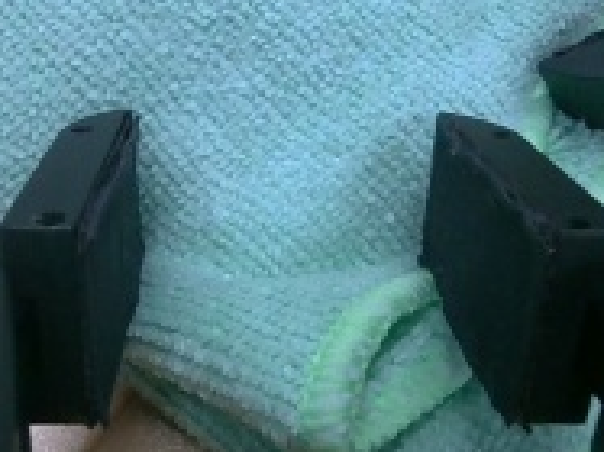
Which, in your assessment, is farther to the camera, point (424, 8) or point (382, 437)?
point (424, 8)

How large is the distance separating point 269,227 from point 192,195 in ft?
0.038

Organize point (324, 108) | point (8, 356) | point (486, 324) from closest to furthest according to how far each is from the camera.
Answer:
1. point (8, 356)
2. point (486, 324)
3. point (324, 108)

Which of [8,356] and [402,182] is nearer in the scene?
[8,356]

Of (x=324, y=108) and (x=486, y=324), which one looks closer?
(x=486, y=324)

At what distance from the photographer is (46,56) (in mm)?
92

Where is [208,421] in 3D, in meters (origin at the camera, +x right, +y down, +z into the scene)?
(-0.013, 0.026, 0.096)

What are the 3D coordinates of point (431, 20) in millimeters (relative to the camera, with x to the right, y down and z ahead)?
(20, -32, 111)

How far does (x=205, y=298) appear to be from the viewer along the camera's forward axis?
9.0 centimetres

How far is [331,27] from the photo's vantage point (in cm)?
10.5

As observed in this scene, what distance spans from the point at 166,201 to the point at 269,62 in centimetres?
2.5

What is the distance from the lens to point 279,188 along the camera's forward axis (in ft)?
0.321

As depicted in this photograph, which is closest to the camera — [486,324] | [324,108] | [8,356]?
[8,356]

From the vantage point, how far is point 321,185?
3.89 inches

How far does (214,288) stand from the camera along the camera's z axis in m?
0.091

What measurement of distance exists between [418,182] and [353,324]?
2.8 centimetres

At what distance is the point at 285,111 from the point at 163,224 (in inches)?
0.95

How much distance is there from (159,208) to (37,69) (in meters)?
0.025

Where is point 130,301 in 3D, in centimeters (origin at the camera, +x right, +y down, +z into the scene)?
(-2.1, 0.9, 8.6)

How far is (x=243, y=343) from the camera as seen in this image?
83mm

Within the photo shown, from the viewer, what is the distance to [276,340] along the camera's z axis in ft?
0.268

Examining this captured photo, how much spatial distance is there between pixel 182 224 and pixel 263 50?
0.028 m

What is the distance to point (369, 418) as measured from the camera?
8.3cm
